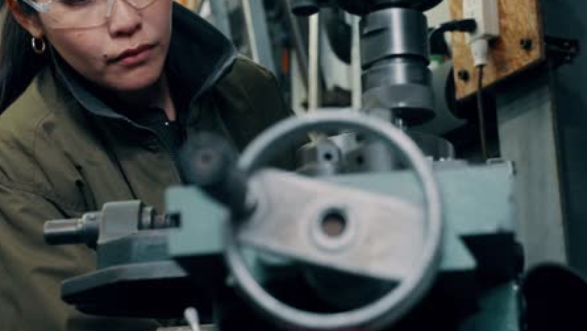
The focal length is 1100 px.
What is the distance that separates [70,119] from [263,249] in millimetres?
776

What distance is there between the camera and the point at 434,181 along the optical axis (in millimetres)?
535

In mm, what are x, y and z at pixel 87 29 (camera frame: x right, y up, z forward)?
(-239, 157, 1269)

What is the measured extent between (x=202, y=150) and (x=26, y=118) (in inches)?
31.0

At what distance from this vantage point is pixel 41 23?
135 cm

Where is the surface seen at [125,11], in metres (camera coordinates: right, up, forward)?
(-0.19, 0.18, 1.26)

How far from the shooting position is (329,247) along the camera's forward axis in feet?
1.74

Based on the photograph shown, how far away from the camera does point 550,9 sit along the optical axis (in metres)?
1.68

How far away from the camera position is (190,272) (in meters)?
0.59

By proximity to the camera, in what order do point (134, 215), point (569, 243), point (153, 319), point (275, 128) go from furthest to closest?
point (569, 243) > point (153, 319) > point (134, 215) > point (275, 128)

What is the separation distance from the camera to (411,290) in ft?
1.71

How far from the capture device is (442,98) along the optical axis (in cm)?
187

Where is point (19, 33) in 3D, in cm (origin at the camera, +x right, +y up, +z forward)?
(-36, 17, 145)

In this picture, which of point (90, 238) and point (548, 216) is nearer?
point (90, 238)

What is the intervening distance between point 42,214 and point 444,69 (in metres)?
0.96

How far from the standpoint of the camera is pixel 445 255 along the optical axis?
0.56m

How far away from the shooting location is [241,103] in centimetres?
149

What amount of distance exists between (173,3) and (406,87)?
0.62m

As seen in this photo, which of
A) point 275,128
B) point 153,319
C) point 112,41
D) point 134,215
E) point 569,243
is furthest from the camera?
point 569,243

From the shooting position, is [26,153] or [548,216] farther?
[548,216]

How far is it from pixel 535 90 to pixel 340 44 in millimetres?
794

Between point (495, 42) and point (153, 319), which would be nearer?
point (153, 319)

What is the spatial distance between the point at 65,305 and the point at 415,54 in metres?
0.41
